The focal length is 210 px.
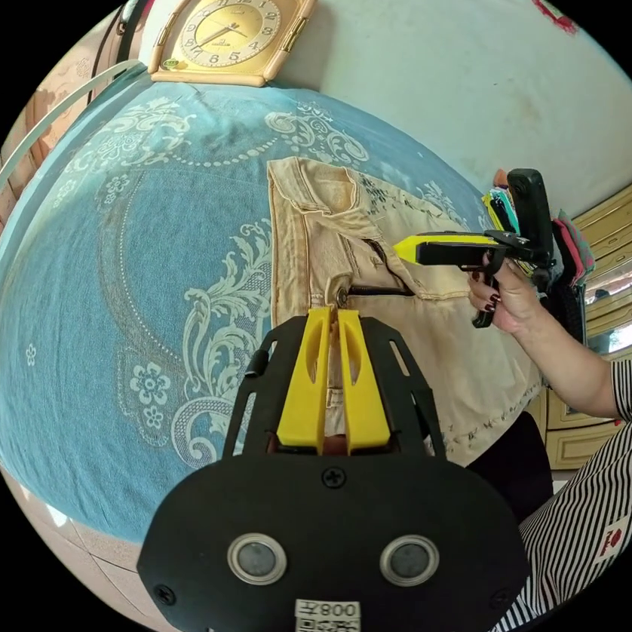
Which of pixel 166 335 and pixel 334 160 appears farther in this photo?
pixel 334 160

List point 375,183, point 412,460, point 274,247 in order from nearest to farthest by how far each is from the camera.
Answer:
1. point 412,460
2. point 274,247
3. point 375,183

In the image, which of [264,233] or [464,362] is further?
[464,362]

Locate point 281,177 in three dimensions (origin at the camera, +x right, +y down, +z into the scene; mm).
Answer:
(-62, -233, 316)

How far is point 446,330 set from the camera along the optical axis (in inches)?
14.44

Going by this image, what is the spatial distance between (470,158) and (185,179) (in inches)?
50.42

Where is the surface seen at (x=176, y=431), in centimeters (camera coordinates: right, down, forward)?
(-15.5, 12.4, 18.4)

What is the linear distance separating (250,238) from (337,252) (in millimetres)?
128

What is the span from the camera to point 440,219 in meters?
0.510

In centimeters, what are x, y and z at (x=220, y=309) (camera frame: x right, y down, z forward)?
(-11.6, -0.8, 24.5)

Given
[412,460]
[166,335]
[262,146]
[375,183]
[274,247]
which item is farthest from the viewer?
[375,183]

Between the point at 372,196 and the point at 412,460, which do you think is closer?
the point at 412,460

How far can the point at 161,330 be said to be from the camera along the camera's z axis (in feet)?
0.692

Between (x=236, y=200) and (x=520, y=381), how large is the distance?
0.909 meters

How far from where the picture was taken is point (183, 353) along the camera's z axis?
0.214 meters

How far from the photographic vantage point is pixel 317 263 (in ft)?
0.974

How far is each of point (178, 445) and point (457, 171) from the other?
1.460 meters

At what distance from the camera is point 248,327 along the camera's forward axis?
0.251 metres

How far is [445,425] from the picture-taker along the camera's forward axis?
310mm

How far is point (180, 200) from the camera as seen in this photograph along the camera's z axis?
26.0 centimetres

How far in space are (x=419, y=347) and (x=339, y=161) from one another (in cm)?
44.9

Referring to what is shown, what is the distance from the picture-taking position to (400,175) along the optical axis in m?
0.521

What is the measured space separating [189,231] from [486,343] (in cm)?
65.9
